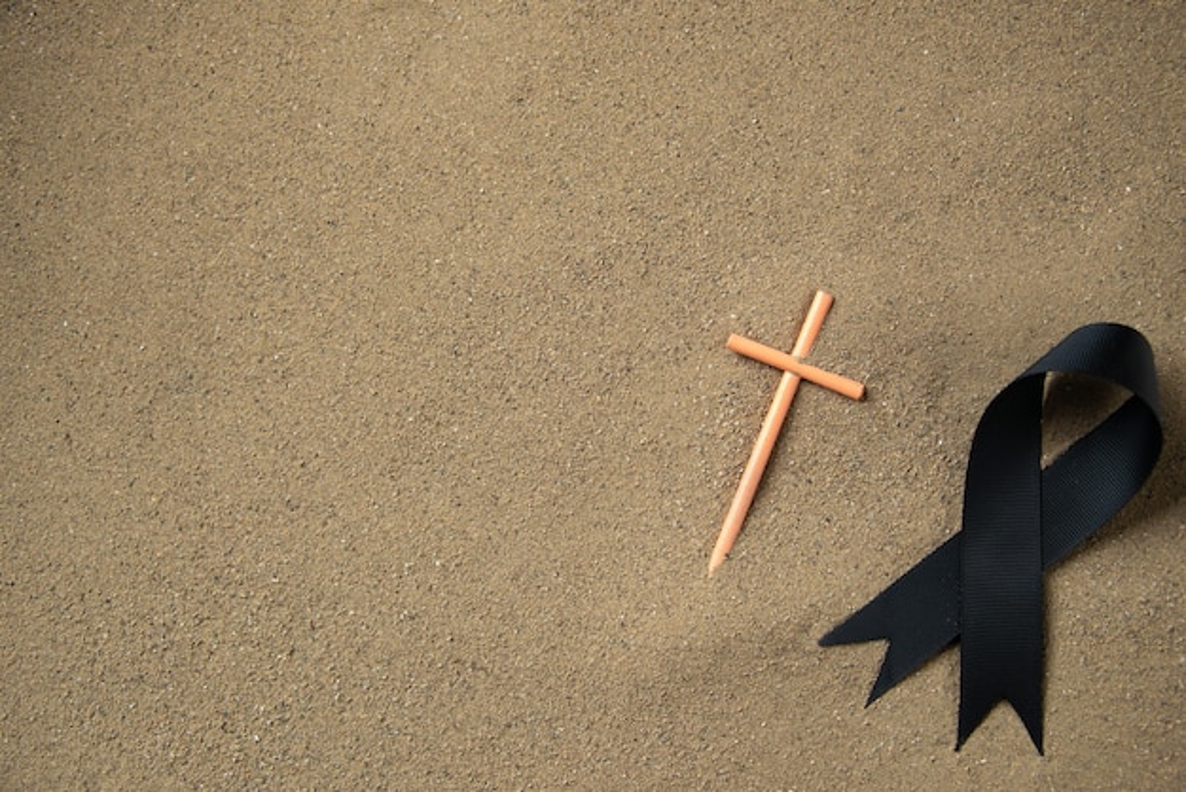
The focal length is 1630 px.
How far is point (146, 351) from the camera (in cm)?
53.1
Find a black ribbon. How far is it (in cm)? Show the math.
Position in the image: (1018, 533)
Opposite edges: (870, 703), (1135, 332)
Size in the image = sqrt((1135 - 870)^2 + (703 - 332)^2) = 456 px
Actual size ≈ 14.1 cm
Depth = focal length * actual size / size in the image = 1630 * 14.1 / 456 = 50.4 cm
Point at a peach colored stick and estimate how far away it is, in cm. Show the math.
Position in the image: (768, 432)
Opposite edges: (711, 573), (825, 292)
Size in the image = sqrt((825 - 711)^2 + (573 - 292)^2) = 303 px
Actual size ≈ 9.5 cm
Depth = focal length * actual size / size in the image = 1630 * 9.5 / 303 = 51.1 cm
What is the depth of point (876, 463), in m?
0.515
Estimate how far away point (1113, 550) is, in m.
0.506
